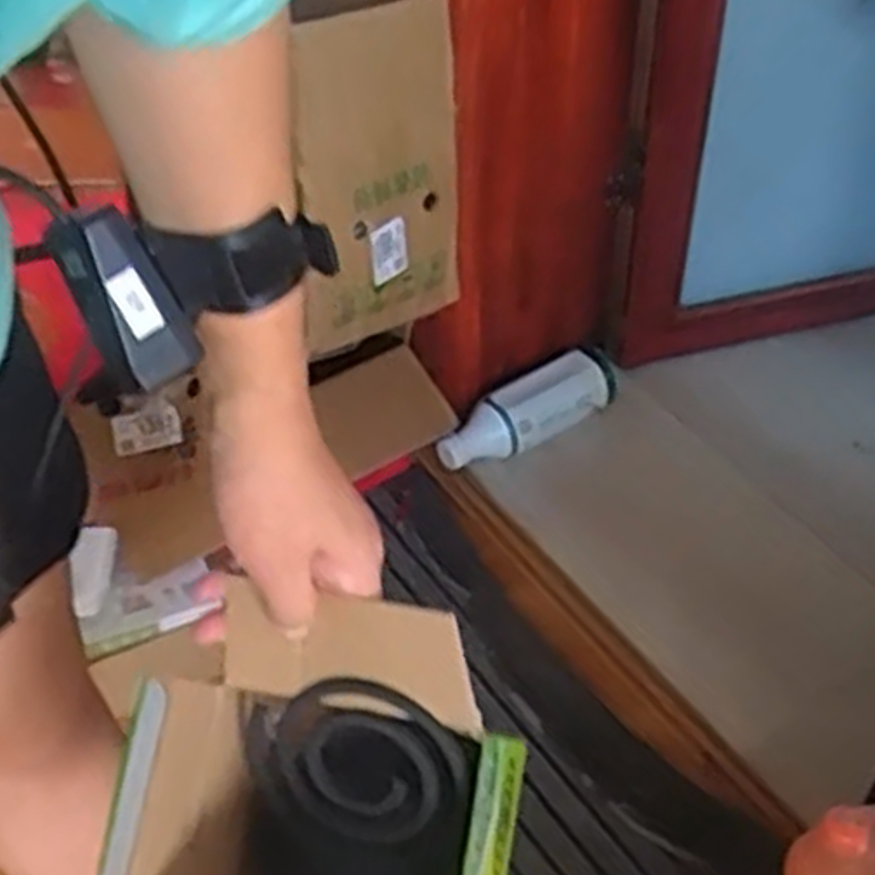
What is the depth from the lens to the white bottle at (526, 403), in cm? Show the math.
Edge pixels: (438, 460), (613, 367)
Physical span across the line of sight: about 24.6 cm
Apparent span = sqrt((613 - 438)^2 + (460 - 367)^2) = 198 px
Focal length: about 1180 px
Distance = focal length * physical span / apparent span = 1180 * 24.6 / 198 = 146.6 cm
